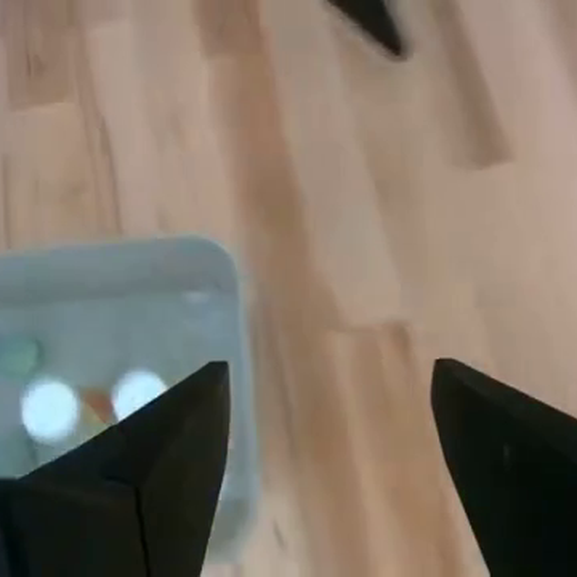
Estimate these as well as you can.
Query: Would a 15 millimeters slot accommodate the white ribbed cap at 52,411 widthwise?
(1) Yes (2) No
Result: (2)
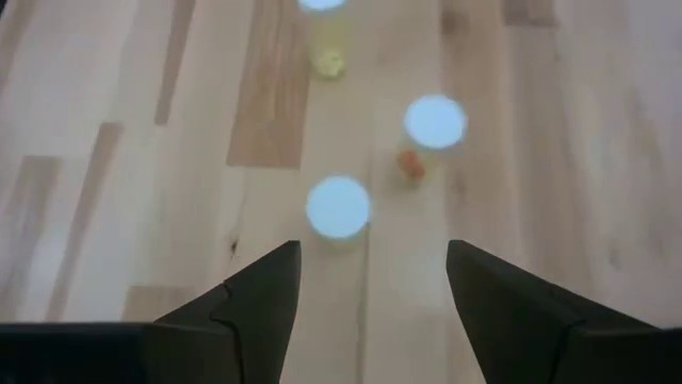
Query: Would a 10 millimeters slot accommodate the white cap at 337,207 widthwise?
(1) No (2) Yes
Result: (1)
